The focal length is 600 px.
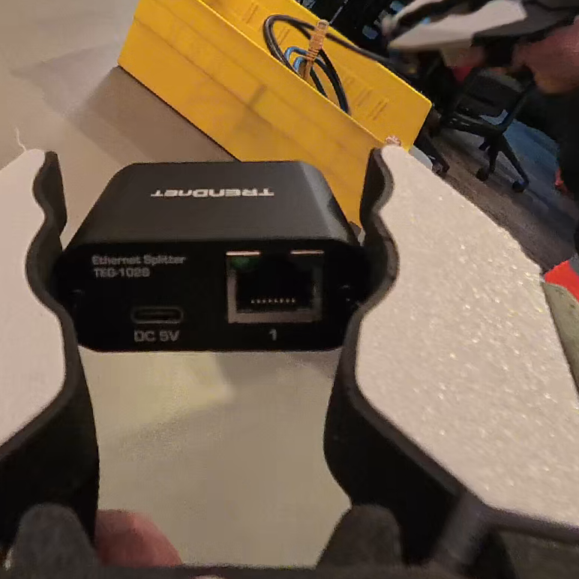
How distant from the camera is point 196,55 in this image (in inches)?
19.76

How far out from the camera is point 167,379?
34.1 cm

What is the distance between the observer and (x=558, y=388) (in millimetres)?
80

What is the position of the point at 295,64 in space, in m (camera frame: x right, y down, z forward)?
(0.006, -0.222, 0.559)

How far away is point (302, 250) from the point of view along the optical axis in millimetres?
97

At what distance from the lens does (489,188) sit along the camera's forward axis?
357.0 centimetres

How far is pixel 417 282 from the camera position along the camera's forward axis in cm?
9.2

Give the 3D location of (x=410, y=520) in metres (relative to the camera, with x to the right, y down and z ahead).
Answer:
(0.013, 0.024, 0.074)

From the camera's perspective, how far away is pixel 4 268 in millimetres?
87

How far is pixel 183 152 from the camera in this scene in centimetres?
50.3
